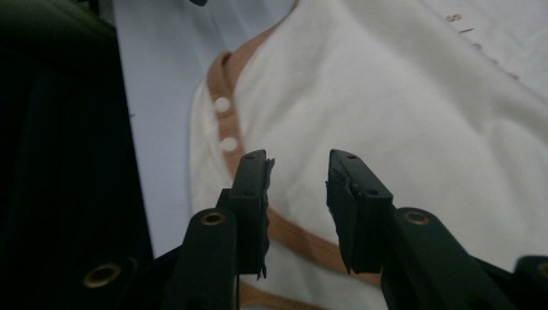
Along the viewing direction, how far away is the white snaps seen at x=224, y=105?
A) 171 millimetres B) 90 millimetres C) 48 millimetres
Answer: A
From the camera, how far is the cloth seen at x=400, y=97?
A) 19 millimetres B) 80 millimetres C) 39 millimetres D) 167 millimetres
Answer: D
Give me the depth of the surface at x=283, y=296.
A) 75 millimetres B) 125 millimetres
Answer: B
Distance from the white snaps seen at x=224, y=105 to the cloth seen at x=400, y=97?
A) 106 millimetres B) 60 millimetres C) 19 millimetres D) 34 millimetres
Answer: A
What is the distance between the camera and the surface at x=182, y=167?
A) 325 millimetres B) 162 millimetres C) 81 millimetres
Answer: B
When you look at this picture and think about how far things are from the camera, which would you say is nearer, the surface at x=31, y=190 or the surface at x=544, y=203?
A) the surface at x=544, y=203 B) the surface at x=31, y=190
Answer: A
